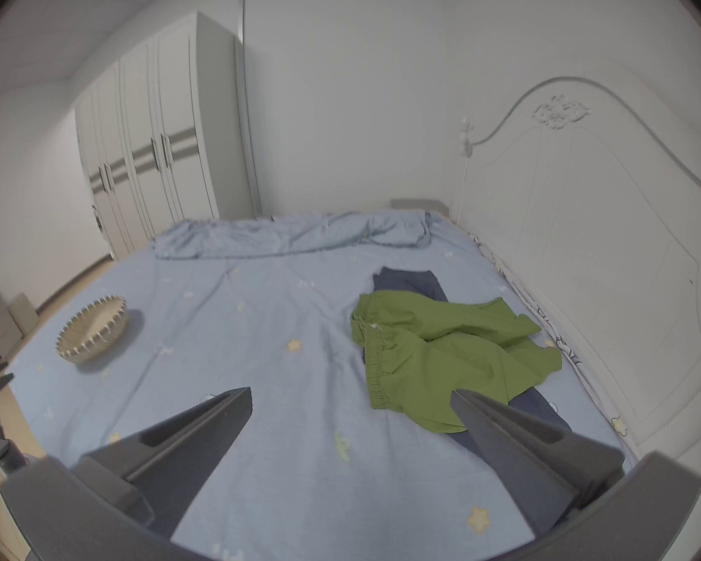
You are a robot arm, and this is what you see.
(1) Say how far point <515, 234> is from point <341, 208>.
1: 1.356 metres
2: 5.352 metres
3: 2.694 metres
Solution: 1
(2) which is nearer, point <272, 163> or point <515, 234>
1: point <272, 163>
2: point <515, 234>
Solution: 2
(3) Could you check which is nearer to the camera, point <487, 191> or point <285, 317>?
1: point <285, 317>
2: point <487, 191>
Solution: 1
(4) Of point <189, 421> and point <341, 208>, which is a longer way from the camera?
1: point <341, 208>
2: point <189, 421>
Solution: 1
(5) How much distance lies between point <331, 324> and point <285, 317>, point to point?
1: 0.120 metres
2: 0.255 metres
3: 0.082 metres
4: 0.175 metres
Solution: 1
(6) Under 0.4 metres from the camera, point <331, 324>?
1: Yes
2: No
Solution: 2
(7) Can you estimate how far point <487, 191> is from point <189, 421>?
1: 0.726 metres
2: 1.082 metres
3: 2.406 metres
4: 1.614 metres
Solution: 2
